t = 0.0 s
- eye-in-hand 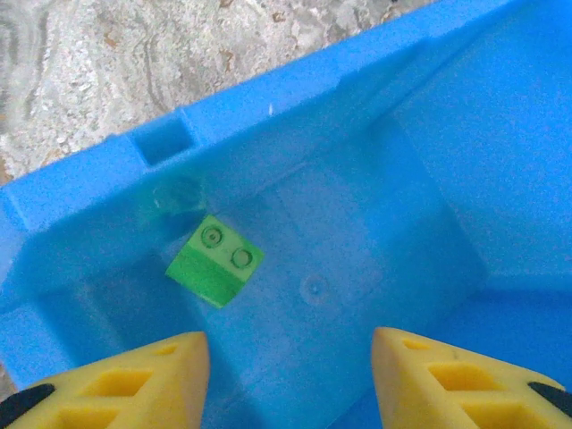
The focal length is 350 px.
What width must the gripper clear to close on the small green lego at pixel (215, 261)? Best guess: 1.2 in.
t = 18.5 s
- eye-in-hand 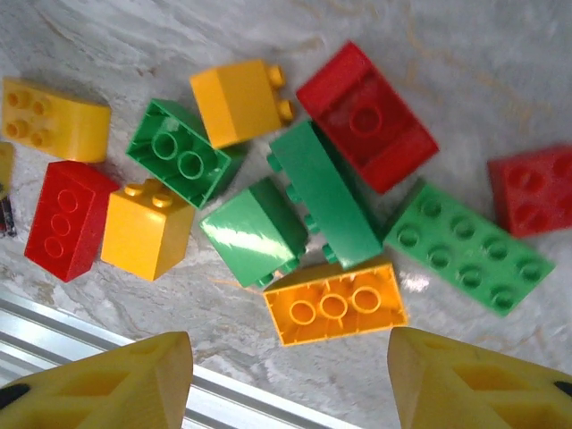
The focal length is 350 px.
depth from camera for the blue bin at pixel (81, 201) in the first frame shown Close to 2.7 in.
